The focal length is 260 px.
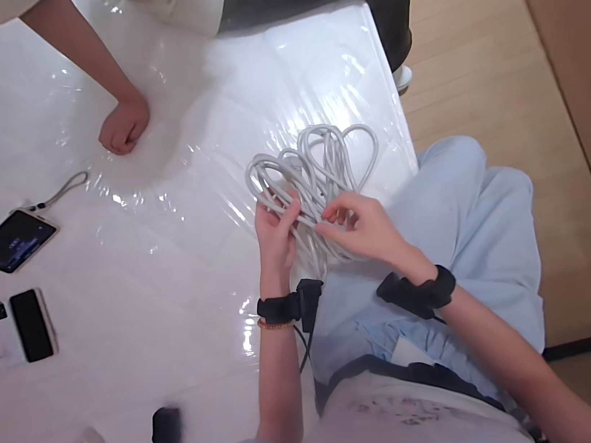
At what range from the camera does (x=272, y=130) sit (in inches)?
20.25

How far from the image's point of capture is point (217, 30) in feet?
1.700

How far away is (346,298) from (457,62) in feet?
3.714

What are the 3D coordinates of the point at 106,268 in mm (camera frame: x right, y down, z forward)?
(-423, 105, 589)

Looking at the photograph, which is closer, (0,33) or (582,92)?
(0,33)

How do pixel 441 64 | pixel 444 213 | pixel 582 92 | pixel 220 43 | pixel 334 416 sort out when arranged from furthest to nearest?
pixel 441 64 > pixel 582 92 > pixel 220 43 > pixel 444 213 > pixel 334 416

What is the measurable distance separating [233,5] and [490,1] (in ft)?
3.278

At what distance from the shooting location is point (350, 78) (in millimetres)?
503

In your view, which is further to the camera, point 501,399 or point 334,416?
point 501,399

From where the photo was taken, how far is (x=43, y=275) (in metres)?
0.628

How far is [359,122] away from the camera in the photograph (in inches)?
19.64

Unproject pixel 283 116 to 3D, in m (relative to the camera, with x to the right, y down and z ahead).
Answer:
(-0.023, -0.205, 0.510)

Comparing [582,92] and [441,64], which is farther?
[441,64]

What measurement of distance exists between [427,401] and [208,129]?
560 millimetres

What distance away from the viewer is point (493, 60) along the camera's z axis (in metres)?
0.992

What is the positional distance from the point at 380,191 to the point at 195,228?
38.0cm

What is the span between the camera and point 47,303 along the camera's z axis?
61.2 centimetres

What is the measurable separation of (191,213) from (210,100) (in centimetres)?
23.8

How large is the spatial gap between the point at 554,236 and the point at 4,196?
1743mm

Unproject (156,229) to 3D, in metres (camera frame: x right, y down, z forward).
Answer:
(-0.298, 0.017, 0.562)

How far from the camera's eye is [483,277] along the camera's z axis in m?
0.459

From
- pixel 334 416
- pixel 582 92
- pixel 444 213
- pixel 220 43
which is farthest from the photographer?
pixel 582 92

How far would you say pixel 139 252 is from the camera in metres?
0.576
